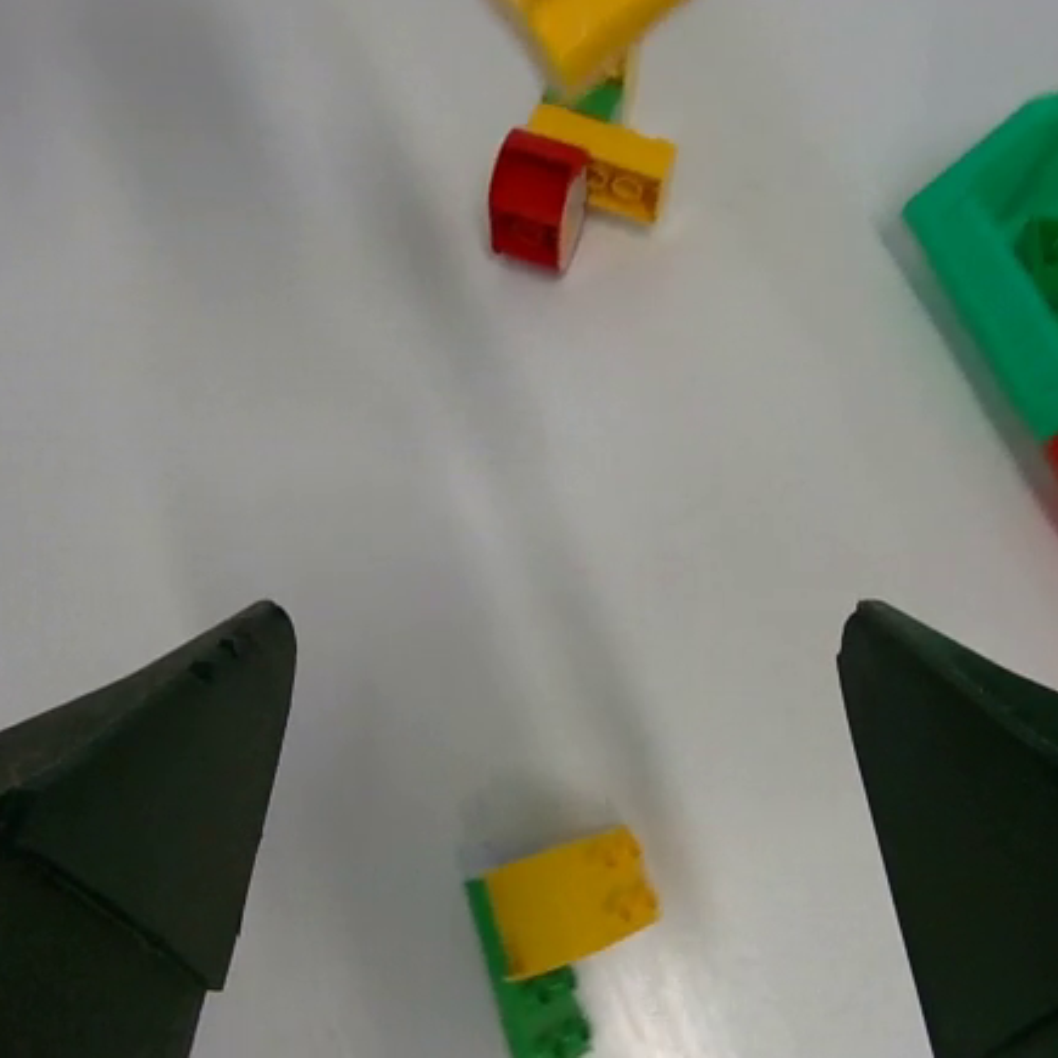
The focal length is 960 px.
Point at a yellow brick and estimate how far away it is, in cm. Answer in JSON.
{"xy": [563, 901], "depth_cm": 28.5}
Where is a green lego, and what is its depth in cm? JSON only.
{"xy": [543, 1015], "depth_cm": 29.7}
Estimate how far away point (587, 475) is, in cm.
39.4
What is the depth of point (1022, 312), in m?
0.383
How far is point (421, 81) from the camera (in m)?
0.468
